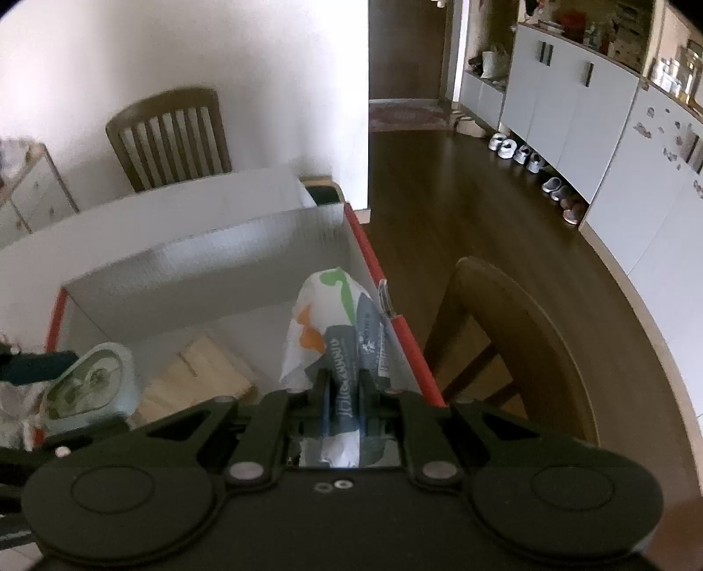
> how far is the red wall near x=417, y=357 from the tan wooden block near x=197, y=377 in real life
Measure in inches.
6.6 inches.
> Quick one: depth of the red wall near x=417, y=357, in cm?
16.3 centimeters.
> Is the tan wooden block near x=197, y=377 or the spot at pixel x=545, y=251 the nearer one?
The tan wooden block near x=197, y=377.
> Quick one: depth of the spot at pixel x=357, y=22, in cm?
73.1 centimeters.
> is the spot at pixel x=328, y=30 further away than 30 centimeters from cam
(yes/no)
Yes.
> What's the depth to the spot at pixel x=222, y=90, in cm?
83.8 centimeters.
